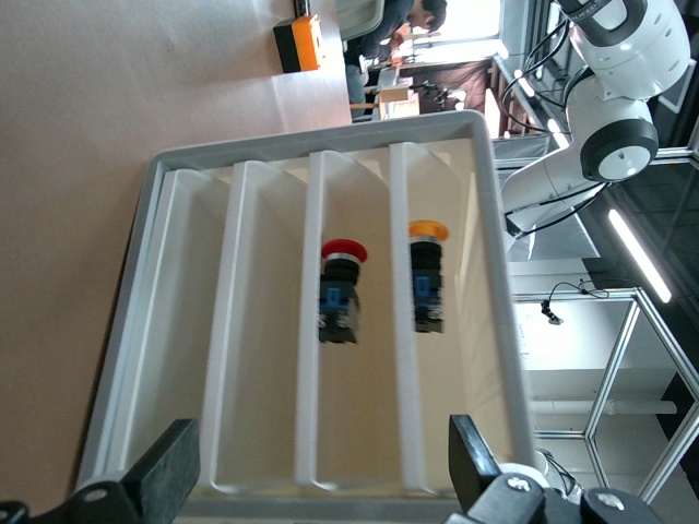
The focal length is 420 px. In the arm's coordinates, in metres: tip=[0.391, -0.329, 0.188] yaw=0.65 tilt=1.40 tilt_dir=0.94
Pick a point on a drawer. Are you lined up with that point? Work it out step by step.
Drawer: pixel (197, 328)
Where the gripper would land if it went straight down: left of the image
Offset right in the image ≈ 0.162 m
Offset up in the image ≈ 0.050 m
Image right, in the arm's axes = (cos(yaw), sin(yaw)) = (cos(0.65), sin(0.65)) = (0.796, 0.605)
Image up, in the arm's axes = (-sin(yaw), cos(yaw)) = (-0.605, 0.796)
Move = offset right · image right + offset up · image up = 0.162 · (0.796, 0.605) + 0.050 · (-0.605, 0.796) = (0.099, 0.138) m
New position = tip + move = (0.391, -0.329) + (0.099, 0.138) = (0.490, -0.191) m
Distance to move = √(0.099² + 0.138²) = 0.170 m
Lined up (within 0.02 m)? 0.170 ≥ 0.02, so no
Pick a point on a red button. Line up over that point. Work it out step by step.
Red button: pixel (341, 290)
Where the gripper would land if it went straight down: left of the image
Offset right in the image ≈ 0.139 m
Offset up in the image ≈ 0.072 m
Image right, in the arm's axes = (cos(yaw), sin(yaw)) = (cos(0.65), sin(0.65)) = (0.796, 0.605)
Image up, in the arm's axes = (-sin(yaw), cos(yaw)) = (-0.605, 0.796)
Move = offset right · image right + offset up · image up = 0.139 · (0.796, 0.605) + 0.072 · (-0.605, 0.796) = (0.067, 0.141) m
New position = tip + move = (0.391, -0.329) + (0.067, 0.141) = (0.458, -0.188) m
Distance to move = √(0.067² + 0.141²) = 0.156 m
Lined up before the move (within 0.02 m)? 0.156 ≥ 0.02, so no
